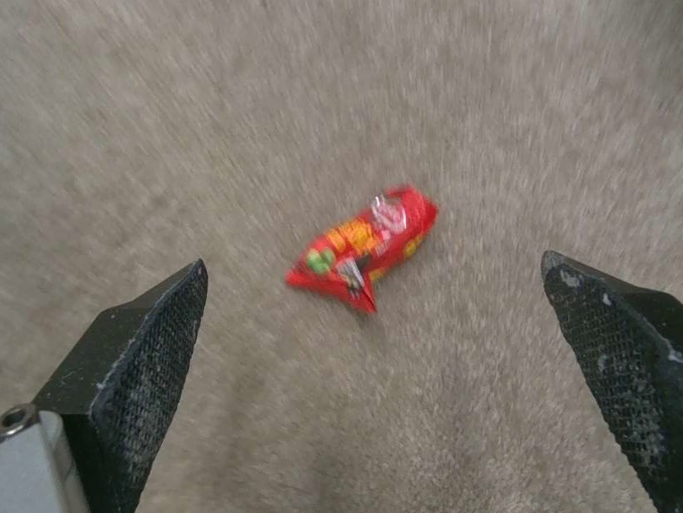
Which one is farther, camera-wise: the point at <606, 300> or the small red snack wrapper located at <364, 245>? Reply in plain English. Comparing the small red snack wrapper located at <364, 245> and the point at <606, 300>, the more distant object is the small red snack wrapper located at <364, 245>.
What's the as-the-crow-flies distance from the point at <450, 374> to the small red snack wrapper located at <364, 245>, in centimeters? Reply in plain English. The segment joining the point at <450, 374> and the small red snack wrapper located at <364, 245> has a length of 6.9 centimeters.
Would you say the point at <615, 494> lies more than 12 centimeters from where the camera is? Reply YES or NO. YES
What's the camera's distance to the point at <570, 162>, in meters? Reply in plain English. The distance between the lens and the point at <570, 162> is 0.239 meters.
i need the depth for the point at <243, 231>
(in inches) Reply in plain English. The camera is separated from the point at <243, 231> by 8.9 inches.
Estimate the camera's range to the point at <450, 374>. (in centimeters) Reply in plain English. From the lens, the point at <450, 374> is about 21.6 centimeters away.
